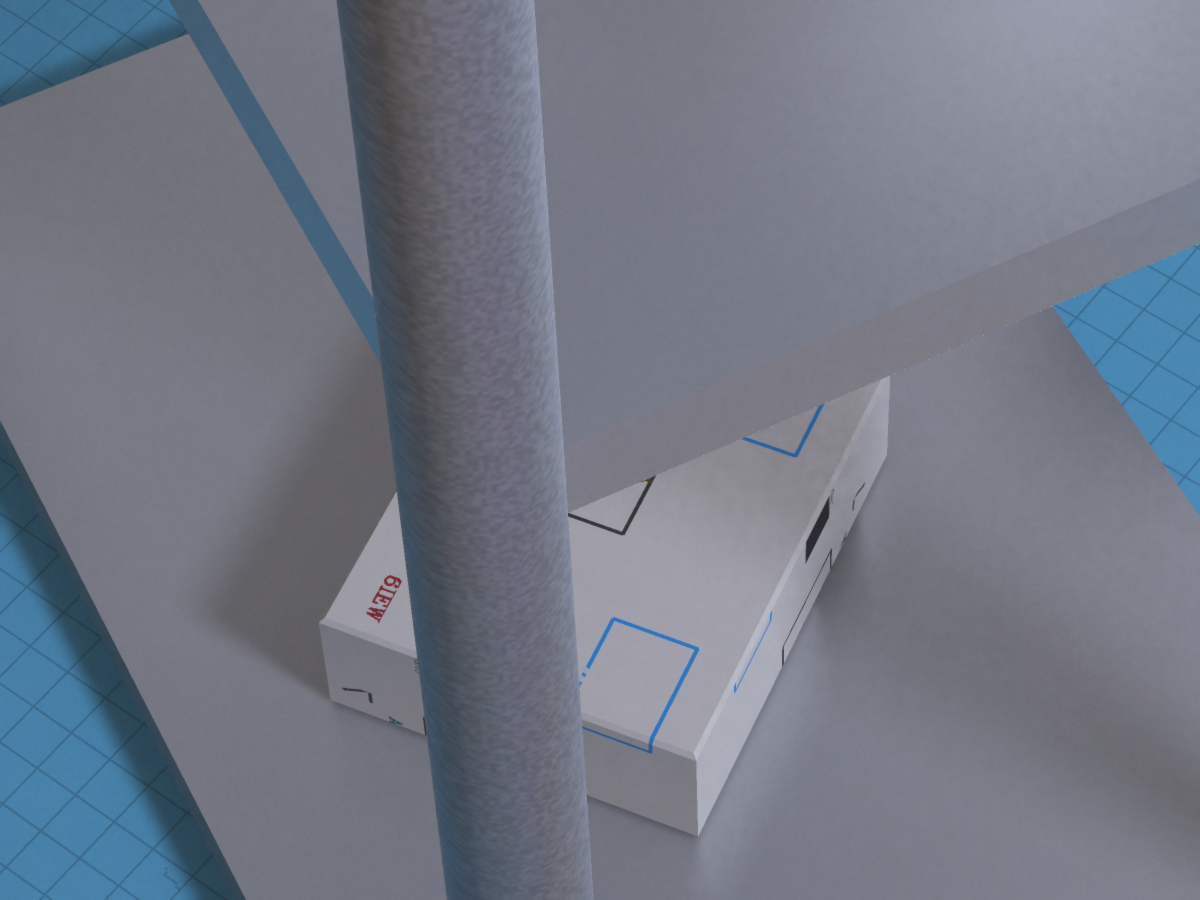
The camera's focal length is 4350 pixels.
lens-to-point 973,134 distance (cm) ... 43
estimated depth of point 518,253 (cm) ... 37
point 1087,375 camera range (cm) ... 76
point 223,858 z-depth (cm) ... 71
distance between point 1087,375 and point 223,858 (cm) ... 17
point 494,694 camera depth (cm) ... 43
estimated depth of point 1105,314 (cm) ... 78
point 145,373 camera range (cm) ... 77
